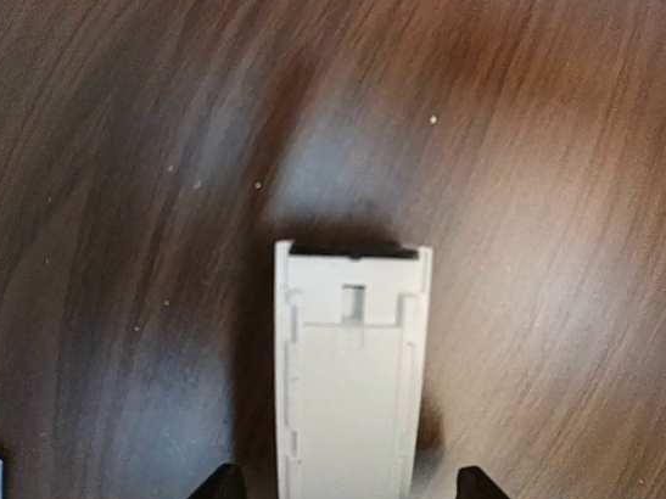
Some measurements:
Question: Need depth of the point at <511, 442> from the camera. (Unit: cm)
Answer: 10.2 centimeters.

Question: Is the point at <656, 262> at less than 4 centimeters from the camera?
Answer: No.

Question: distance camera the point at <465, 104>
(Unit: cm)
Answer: 9.7 centimeters.

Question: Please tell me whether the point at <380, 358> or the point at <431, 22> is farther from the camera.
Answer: The point at <431, 22>.

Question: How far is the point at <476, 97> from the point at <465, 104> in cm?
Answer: 0.4 centimeters.

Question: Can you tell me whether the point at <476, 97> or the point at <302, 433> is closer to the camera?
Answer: The point at <302, 433>.

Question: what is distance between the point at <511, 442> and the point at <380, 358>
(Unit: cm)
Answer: 6.2 centimeters.

